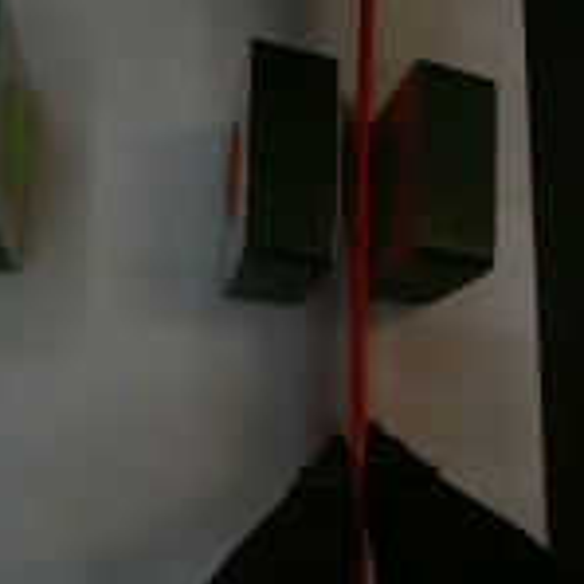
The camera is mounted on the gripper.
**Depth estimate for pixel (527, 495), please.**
0.161 m

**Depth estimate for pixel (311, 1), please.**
0.176 m

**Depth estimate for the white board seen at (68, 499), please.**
0.144 m

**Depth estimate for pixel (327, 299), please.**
0.162 m

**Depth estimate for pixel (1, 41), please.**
0.130 m

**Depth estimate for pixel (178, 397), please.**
0.152 m

